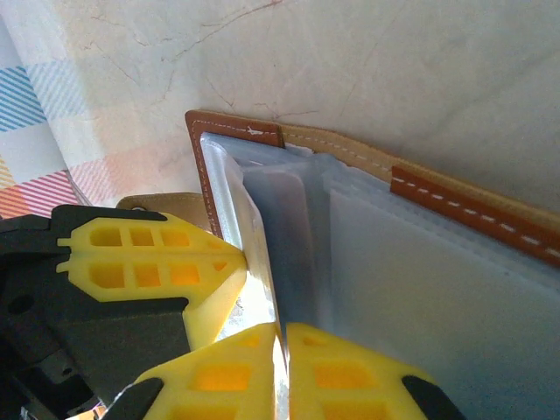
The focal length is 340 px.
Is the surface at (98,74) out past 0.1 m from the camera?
Yes
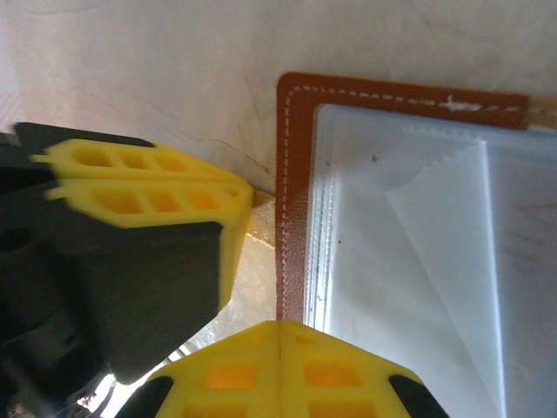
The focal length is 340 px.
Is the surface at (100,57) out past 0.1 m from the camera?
Yes
